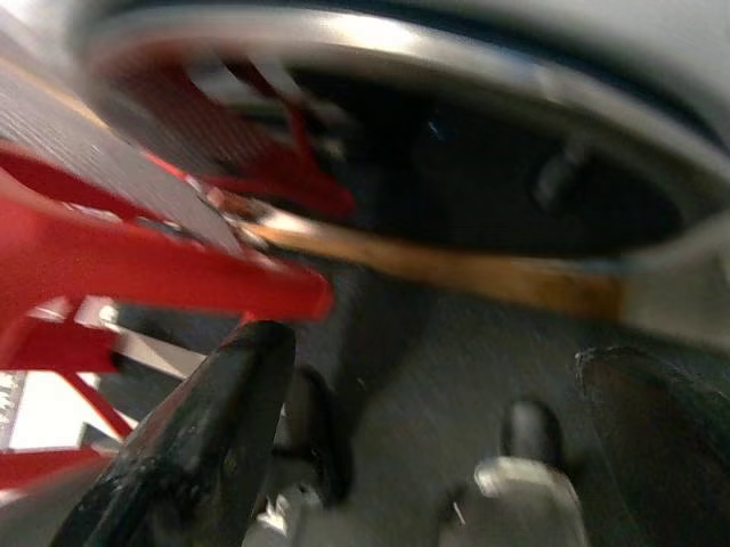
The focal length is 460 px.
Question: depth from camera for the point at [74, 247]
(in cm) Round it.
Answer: I'd estimate 35 cm.

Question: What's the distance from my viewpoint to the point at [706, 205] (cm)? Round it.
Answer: 22 cm.

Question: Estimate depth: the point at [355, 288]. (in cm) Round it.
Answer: The point at [355, 288] sits about 66 cm away.

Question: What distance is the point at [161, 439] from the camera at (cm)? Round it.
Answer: It's about 6 cm away.

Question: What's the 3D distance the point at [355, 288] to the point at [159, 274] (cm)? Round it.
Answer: About 30 cm, straight-line.

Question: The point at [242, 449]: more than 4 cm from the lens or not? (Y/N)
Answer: Y

